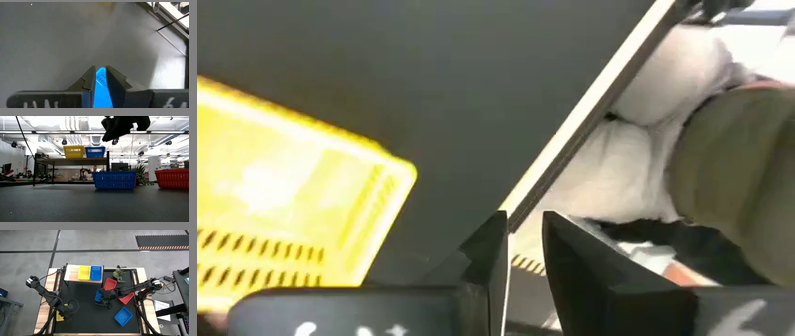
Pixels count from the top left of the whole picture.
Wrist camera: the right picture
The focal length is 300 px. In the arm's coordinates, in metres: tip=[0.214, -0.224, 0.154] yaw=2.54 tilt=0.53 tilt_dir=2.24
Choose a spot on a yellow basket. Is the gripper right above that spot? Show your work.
Yellow basket: pixel (281, 215)
Going straight down, the gripper lands at: (412, 112)
Offset right in the image ≈ -0.104 m
Offset up in the image ≈ -0.062 m
Image right, in the arm's axes = (cos(yaw), sin(yaw)) = (cos(2.54), sin(2.54)) = (-0.824, 0.566)
Image up, in the arm's axes = (-sin(yaw), cos(yaw)) = (-0.566, -0.824)
Move = offset right * image right + offset up * image up = -0.104 * (-0.824, 0.566) + (-0.062) * (-0.566, -0.824) = (0.121, -0.008) m
Target = tip + move = (0.214, -0.224) + (0.121, -0.008) = (0.335, -0.232) m
Distance to move = sqrt(0.121^2 + (-0.008)^2) = 0.121 m
Lined up (within 0.02 m)? 0.121 >= 0.02, so no
